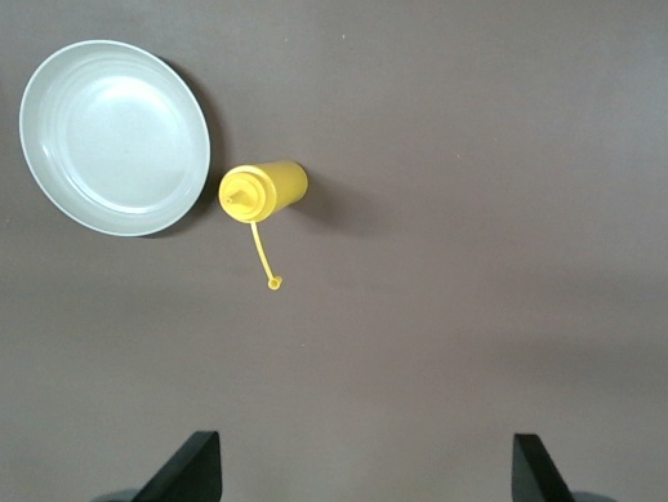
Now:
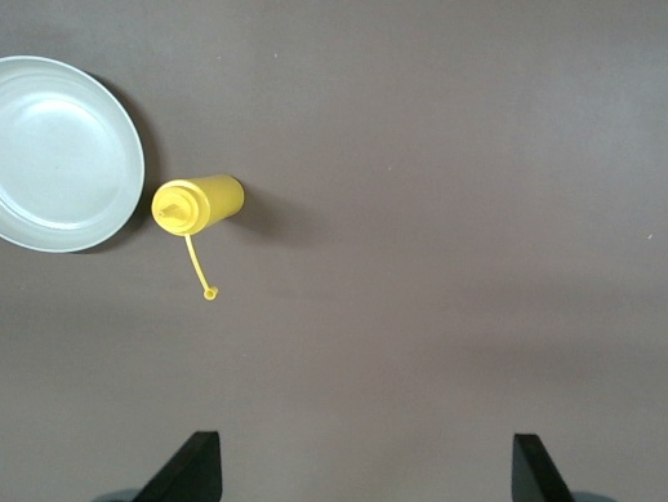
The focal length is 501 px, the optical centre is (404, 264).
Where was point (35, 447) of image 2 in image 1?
[102, 424]
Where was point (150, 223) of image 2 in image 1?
[214, 209]
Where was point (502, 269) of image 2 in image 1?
[574, 265]
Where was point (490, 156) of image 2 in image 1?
[567, 144]
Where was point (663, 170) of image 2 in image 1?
out of view
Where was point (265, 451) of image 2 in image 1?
[320, 441]
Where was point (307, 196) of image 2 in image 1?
[372, 184]
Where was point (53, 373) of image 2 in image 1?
[119, 354]
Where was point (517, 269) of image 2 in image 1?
[591, 265]
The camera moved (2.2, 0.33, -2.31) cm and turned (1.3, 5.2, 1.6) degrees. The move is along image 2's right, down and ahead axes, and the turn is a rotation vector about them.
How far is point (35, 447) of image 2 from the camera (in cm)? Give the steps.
Match in image 1: (102, 424)
Lens distortion: small
Corrected for the turn = (102, 424) rotated by (-1.3, -5.2, -1.6) degrees = (39, 457)
Parallax in y = 457 - 447 = 10 px
Pixels from centre = 457 - 264 = 193 px
Depth = (focal length * move down - pixels from centre * move ahead) / parallax = (501 * 0.33 - 193 * (-2.31)) / 10 = (165.33 - (-445.83)) / 10 = 611.16 / 10 = 61.1 cm
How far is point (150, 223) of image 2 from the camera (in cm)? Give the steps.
Match in image 1: (214, 209)
Lens distortion: small
Corrected for the turn = (214, 209) rotated by (-1.3, -5.2, -1.6) degrees = (159, 225)
Parallax in x = 159 - 150 = 9 px, too small to triangulate
Estimated depth ≈ 55.7 cm
